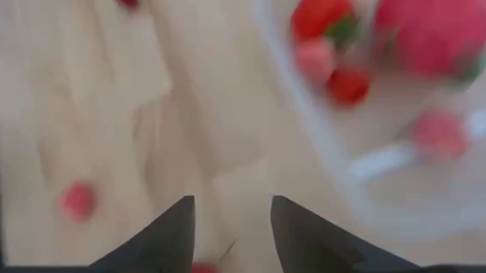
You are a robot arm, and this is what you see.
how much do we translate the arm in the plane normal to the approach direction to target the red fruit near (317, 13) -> right 52 mm, up 78 mm
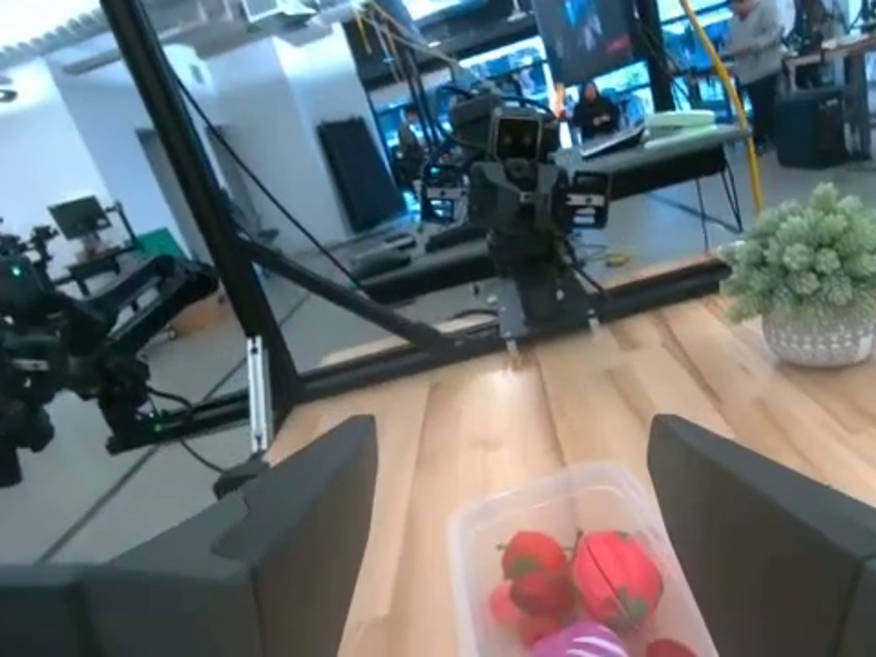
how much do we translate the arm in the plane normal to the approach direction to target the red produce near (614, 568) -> right 67 mm, down 170 mm
